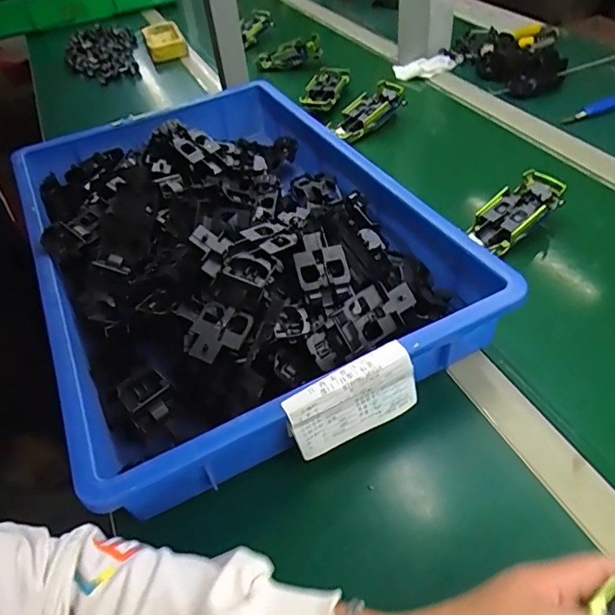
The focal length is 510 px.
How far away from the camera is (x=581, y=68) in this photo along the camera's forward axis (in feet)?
2.890

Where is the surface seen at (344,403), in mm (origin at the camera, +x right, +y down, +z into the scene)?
(27, 70, 376)

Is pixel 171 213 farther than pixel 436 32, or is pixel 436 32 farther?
pixel 436 32

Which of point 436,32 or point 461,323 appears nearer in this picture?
point 461,323

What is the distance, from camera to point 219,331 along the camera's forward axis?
0.416 m

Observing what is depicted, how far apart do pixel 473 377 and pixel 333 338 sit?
13.5cm

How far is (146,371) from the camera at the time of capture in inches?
17.32

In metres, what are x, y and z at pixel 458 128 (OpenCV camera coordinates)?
(0.319, -0.377, 1.080)

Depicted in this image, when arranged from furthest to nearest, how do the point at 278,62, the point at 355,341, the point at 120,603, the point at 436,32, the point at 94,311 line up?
the point at 278,62
the point at 436,32
the point at 94,311
the point at 355,341
the point at 120,603

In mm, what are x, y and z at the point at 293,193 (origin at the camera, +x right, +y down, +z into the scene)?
(-16, -137, 619)

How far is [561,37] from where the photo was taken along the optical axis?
3.291ft

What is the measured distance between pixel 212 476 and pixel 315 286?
17.4 cm

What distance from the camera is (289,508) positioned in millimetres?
385

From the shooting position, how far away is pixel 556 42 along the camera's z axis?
38.40 inches

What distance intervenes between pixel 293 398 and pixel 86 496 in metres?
0.145

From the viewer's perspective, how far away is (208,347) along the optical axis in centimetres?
40.3

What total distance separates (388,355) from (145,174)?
0.374 metres

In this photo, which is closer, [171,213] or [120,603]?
[120,603]

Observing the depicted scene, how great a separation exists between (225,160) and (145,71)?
599 millimetres

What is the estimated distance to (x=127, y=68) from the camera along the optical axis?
111.3 centimetres

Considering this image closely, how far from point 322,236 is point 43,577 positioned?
1.038ft

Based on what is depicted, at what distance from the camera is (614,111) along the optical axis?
0.772 m

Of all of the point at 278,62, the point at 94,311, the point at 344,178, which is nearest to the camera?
the point at 94,311
